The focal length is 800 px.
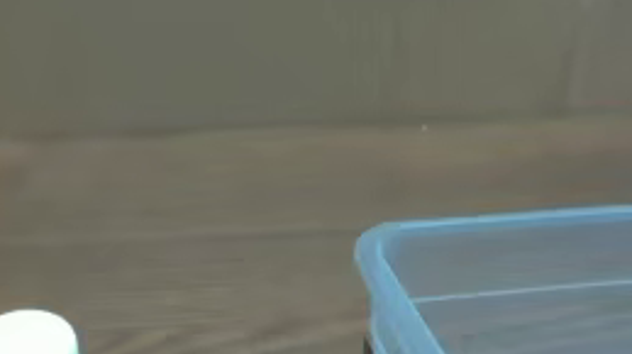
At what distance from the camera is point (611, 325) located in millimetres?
352

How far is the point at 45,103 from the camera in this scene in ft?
1.896

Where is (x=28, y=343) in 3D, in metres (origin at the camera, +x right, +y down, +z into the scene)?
(-0.078, 0.045, 0.203)

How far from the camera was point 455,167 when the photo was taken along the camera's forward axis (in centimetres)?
59.0

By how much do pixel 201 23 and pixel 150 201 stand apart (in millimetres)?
151

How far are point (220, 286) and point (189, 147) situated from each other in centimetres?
18.2

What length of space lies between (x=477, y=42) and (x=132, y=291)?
0.360 metres

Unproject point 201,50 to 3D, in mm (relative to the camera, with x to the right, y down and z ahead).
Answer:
(-87, -95, 594)

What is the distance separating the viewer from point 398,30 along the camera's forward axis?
63.1cm

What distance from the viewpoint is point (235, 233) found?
1.578ft

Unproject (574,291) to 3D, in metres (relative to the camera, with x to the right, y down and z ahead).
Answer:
(0.100, 0.046, 0.333)

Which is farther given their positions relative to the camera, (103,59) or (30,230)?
(103,59)

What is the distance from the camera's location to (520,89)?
68.0cm

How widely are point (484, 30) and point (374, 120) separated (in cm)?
10.6

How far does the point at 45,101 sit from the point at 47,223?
0.139m

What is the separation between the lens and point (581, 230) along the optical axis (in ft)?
1.050

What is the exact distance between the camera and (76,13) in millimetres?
558

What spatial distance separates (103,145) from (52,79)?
62 mm

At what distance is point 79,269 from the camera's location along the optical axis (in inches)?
16.93
